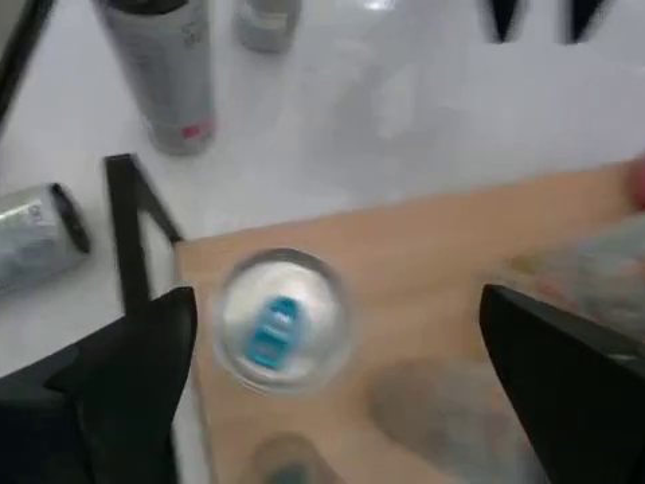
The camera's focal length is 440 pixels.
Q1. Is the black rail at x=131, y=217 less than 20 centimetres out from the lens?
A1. yep

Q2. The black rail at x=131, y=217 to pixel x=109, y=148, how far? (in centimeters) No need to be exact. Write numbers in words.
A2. twenty-one centimetres

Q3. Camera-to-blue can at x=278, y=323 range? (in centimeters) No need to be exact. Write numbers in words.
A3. fifteen centimetres

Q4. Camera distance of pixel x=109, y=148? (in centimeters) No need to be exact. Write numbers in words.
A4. thirty-three centimetres

